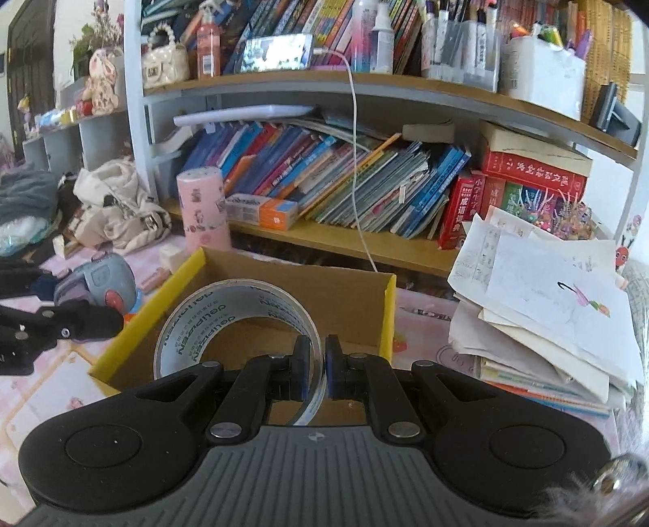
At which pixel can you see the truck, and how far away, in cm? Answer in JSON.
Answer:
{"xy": [102, 283], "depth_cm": 15.2}

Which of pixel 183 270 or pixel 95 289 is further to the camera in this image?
pixel 183 270

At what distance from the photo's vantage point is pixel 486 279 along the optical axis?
11.91 inches

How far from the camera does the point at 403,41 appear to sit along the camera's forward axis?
0.363 meters

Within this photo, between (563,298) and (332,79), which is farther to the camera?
(332,79)

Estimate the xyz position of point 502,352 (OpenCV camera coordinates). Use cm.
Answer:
(22.1, 9.5, 29.5)

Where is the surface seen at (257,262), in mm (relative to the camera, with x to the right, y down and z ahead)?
(-66, -10, 356)

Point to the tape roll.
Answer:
[227,320]

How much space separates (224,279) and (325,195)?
275 millimetres

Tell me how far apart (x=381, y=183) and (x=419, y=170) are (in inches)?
2.88

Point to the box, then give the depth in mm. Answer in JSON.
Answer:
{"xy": [389, 316], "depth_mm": 279}

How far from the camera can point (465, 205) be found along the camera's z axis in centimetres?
47.1

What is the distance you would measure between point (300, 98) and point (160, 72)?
1.013 ft

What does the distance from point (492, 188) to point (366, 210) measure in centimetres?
24.3

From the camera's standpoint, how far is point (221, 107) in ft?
2.460

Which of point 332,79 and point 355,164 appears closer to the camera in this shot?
point 332,79

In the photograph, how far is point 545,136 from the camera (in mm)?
376

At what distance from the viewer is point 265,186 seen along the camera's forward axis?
605 millimetres

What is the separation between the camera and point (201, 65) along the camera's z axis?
1.466 feet

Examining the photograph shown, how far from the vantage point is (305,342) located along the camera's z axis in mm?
116
